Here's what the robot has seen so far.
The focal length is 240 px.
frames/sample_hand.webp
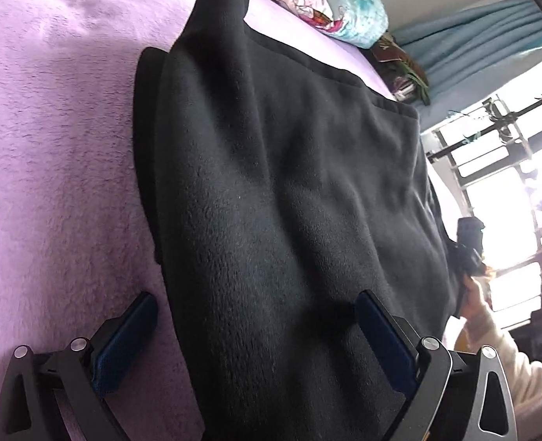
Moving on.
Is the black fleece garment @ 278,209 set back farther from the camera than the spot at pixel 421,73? No.
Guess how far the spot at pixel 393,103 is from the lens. I'd say 24.9cm.
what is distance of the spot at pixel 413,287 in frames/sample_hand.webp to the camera Estimated at 19.1cm.
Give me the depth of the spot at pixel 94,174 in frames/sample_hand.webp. Somewhere near 8.7cm.
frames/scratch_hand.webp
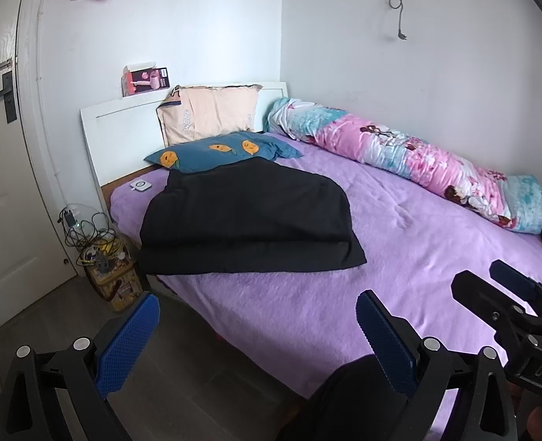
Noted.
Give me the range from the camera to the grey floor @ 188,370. Depth: 72.4cm.
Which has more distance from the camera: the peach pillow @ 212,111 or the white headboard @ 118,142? The peach pillow is further.
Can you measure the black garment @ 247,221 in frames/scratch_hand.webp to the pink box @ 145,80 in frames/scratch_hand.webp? I get 87.9cm.
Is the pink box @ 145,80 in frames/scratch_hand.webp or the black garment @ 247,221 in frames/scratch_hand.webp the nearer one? The black garment sits closer.
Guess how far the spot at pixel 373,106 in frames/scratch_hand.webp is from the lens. That's 143.2cm.
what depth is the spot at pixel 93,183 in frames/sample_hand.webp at Approximately 8.6cm.
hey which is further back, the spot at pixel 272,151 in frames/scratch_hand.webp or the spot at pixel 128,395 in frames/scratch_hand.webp It's the spot at pixel 272,151 in frames/scratch_hand.webp.
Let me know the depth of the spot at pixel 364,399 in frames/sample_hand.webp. About 10.2cm from the camera.
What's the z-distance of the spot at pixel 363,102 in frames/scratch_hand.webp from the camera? 146.2cm from the camera.
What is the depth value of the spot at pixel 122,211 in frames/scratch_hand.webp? Its depth is about 77.7cm.
